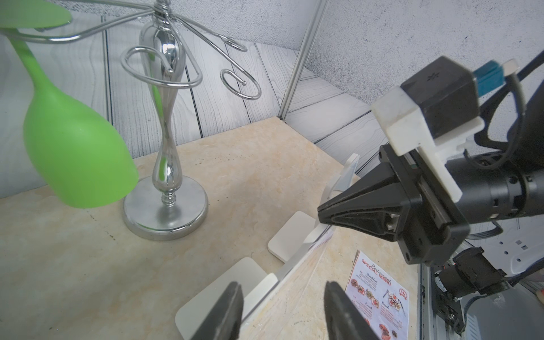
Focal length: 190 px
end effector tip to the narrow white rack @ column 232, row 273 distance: 280 mm.
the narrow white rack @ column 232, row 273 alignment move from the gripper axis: Left: 82 mm / down: 206 mm.
